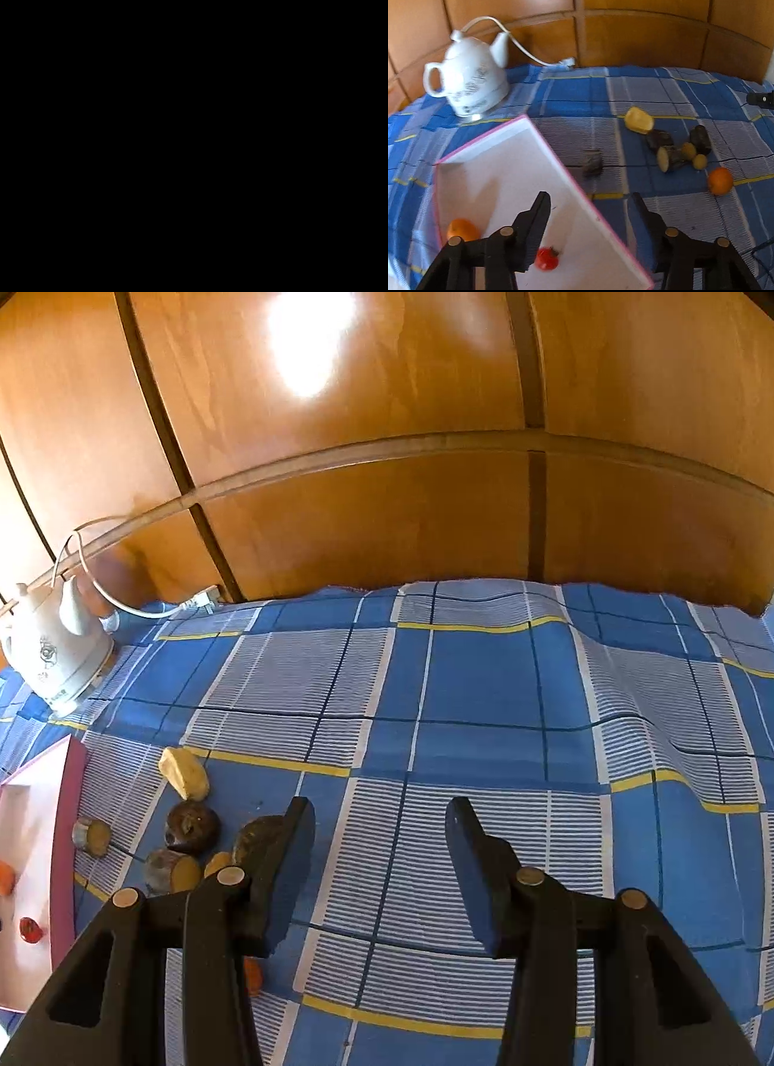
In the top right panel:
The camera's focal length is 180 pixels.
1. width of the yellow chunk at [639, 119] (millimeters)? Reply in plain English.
Maybe 50 mm.
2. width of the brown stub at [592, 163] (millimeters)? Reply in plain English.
Maybe 26 mm.
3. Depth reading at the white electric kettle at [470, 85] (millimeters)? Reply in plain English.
The camera is 293 mm from the white electric kettle at [470, 85].
